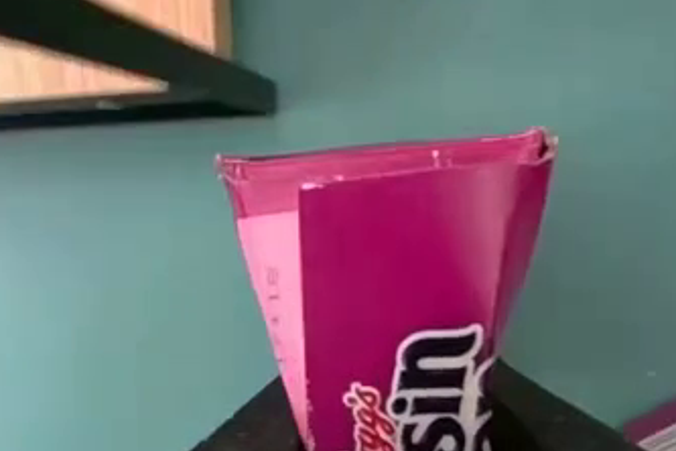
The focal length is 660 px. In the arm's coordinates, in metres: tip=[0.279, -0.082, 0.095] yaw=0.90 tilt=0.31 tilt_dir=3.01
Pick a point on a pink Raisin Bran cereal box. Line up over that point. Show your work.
Pink Raisin Bran cereal box: at (396, 405)
Spot straight below the gripper: (398, 385)
Gap right in the picture ≈ 0.002 m
Gap up in the picture ≈ 0.007 m, ignoring height (the point only appears below the landing spot because of the viewpoint)
Picture right, in the arm's axes = (cos(yaw), sin(yaw)) = (cos(0.90), sin(0.90)) = (0.622, 0.783)
Picture up, in the arm's axes = (-sin(yaw), cos(yaw)) = (-0.783, 0.622)
Move = gap right * picture right + gap up * picture up = 0.002 * (0.622, 0.783) + 0.007 * (-0.783, 0.622) = (-0.004, 0.006) m
Goal = tip + move = (0.279, -0.082) + (-0.004, 0.006) = (0.275, -0.076) m
Length of the move = sqrt((-0.004)^2 + 0.006^2) = 0.007 m
Lined up to begin with (within 0.02 m)? 0.007 < 0.02, so yes
